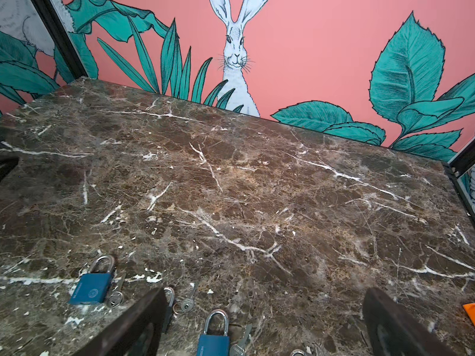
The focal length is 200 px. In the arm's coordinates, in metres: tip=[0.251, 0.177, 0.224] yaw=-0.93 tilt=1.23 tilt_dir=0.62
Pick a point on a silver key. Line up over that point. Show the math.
Silver key: pixel (187, 304)
Where the gripper would land: (248, 355)
Offset right in the image ≈ -0.087 m
Offset up in the image ≈ 0.051 m
Image right, in the arm's axes = (cos(yaw), sin(yaw)) = (cos(-0.93), sin(-0.93)) = (0.598, -0.802)
Image up, in the arm's axes = (-sin(yaw), cos(yaw)) = (0.802, 0.598)
Move = offset right * image right + offset up * image up = -0.087 * (0.598, -0.802) + 0.051 * (0.802, 0.598) = (-0.011, 0.100) m
Target = tip + move = (0.251, 0.177) + (-0.011, 0.100) = (0.240, 0.277) m
Distance to move = sqrt((-0.011)^2 + 0.100^2) = 0.101 m
Lined up to begin with (within 0.02 m)? 0.101 >= 0.02, so no
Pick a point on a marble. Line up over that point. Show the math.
Marble: pixel (294, 217)
Where the gripper would land: (248, 355)
Offset right in the image ≈ 0.079 m
Offset up in the image ≈ 0.195 m
Image right, in the arm's axes = (cos(yaw), sin(yaw)) = (cos(-0.93), sin(-0.93)) = (0.598, -0.802)
Image up, in the arm's axes = (-sin(yaw), cos(yaw)) = (0.802, 0.598)
Move = offset right * image right + offset up * image up = 0.079 * (0.598, -0.802) + 0.195 * (0.802, 0.598) = (0.204, 0.053) m
Target = tip + move = (0.251, 0.177) + (0.204, 0.053) = (0.455, 0.230) m
Distance to move = sqrt(0.204^2 + 0.053^2) = 0.211 m
Lined up to begin with (within 0.02 m)? 0.211 >= 0.02, so no
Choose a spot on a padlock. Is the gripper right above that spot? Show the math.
Padlock: pixel (90, 292)
Where the gripper would land: (248, 355)
Offset right in the image ≈ -0.212 m
Offset up in the image ≈ 0.059 m
Image right, in the arm's axes = (cos(yaw), sin(yaw)) = (cos(-0.93), sin(-0.93)) = (0.598, -0.802)
Image up, in the arm's axes = (-sin(yaw), cos(yaw)) = (0.802, 0.598)
Move = offset right * image right + offset up * image up = -0.212 * (0.598, -0.802) + 0.059 * (0.802, 0.598) = (-0.079, 0.205) m
Target = tip + move = (0.251, 0.177) + (-0.079, 0.205) = (0.172, 0.382) m
Distance to move = sqrt((-0.079)^2 + 0.205^2) = 0.220 m
Lined up (within 0.02 m)? 0.220 >= 0.02, so no
